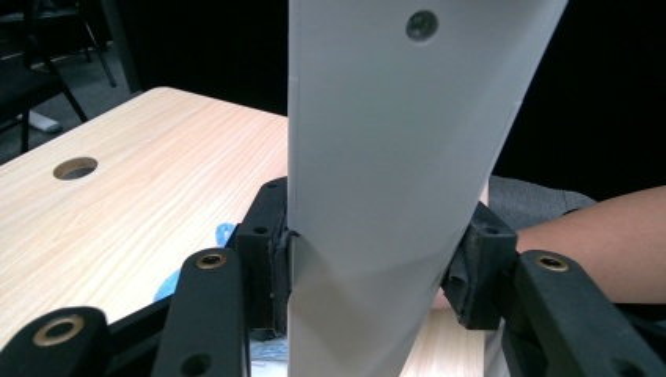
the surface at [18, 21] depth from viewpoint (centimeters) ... 130.2
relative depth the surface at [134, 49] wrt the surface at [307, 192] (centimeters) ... 139.5
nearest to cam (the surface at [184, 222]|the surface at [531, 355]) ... surface at [531, 355]
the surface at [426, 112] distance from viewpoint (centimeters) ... 6.5
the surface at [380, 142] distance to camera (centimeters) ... 6.9
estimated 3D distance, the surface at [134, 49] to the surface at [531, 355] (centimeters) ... 178.8
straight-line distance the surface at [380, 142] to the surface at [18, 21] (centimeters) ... 184.4
